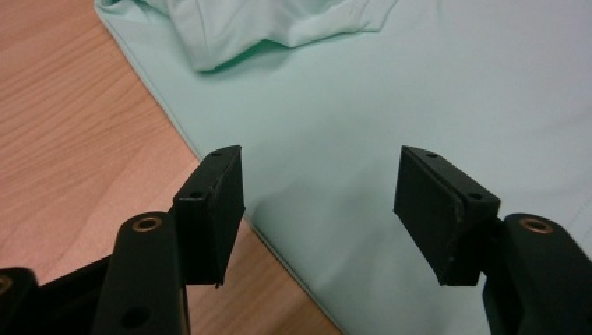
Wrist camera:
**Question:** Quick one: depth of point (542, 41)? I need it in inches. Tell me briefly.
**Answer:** Along the camera's viewing axis, point (542, 41) is 6.3 in out.

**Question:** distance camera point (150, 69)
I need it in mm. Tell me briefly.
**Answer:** The estimated depth of point (150, 69) from the camera is 150 mm.

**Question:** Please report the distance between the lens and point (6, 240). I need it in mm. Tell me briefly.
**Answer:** The camera is separated from point (6, 240) by 114 mm.

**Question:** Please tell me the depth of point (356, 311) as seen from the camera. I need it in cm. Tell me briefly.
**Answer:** Point (356, 311) lies at roughly 10.5 cm from the camera.

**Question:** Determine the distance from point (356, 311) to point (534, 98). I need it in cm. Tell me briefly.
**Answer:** The actual distance between point (356, 311) and point (534, 98) is close to 13.1 cm.

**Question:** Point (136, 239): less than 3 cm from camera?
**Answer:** No

